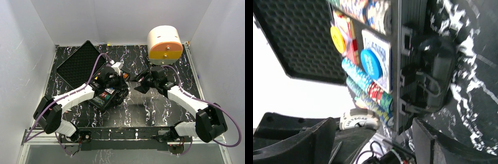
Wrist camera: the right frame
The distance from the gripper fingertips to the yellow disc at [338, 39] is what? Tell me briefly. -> The yellow disc at [338, 39] is 24.1 cm away.
